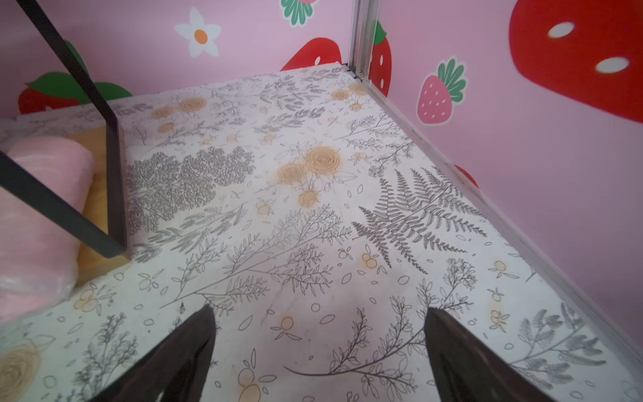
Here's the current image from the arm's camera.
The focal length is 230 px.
Where is the pink roll relative to my fingertips, in my own frame? To get to the pink roll: 22.3 cm to the left, 3.2 cm up and 12.3 cm forward.
